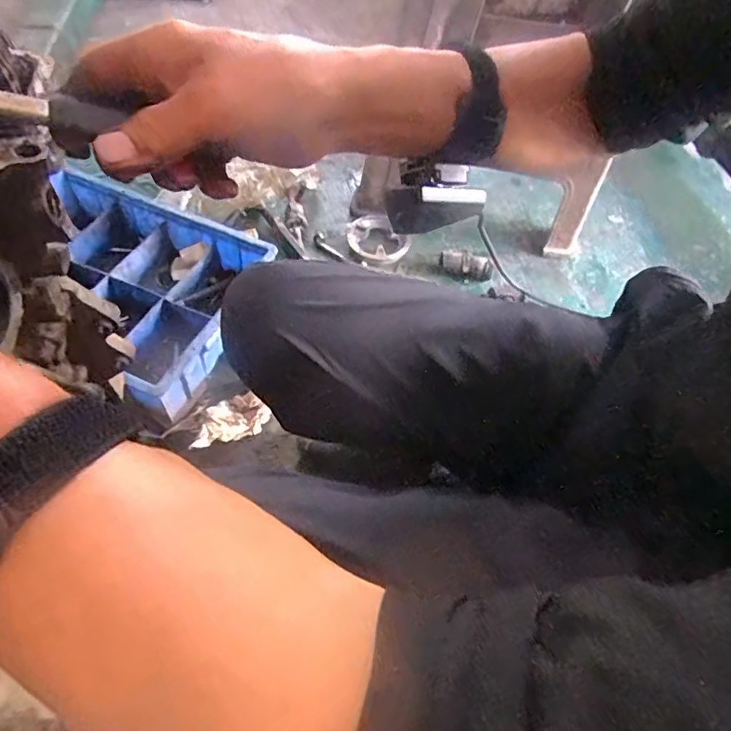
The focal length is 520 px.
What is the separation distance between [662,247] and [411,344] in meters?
0.923

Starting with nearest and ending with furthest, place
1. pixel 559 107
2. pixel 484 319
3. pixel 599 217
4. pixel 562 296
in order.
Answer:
pixel 559 107, pixel 484 319, pixel 562 296, pixel 599 217

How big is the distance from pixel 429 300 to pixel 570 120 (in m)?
0.152

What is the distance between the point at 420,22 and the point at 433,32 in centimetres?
2.4

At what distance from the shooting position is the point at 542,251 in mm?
1019

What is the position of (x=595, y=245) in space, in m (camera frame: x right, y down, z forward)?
(0.458, -0.238, 1.042)

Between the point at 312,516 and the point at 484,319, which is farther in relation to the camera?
the point at 484,319

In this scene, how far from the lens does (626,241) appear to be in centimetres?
106.7

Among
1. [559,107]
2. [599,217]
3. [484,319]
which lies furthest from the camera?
[599,217]

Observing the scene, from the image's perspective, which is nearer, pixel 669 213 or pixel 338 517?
pixel 338 517

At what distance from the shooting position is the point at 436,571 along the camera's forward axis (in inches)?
12.28

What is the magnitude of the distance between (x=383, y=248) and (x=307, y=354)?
63.5 centimetres

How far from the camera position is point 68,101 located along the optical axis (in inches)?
9.58

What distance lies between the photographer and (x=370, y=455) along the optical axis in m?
0.367

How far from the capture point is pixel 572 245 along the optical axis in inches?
39.71

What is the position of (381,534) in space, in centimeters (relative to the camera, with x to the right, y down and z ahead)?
(1.0, 10.7, 33.2)

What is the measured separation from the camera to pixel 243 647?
136 mm

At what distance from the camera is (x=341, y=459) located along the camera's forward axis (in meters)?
0.364

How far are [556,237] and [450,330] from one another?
2.315 feet

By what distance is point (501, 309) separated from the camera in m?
0.415

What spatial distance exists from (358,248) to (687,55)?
2.200 feet

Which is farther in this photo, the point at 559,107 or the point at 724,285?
the point at 724,285

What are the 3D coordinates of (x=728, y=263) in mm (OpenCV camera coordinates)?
(727, -204, 1047)
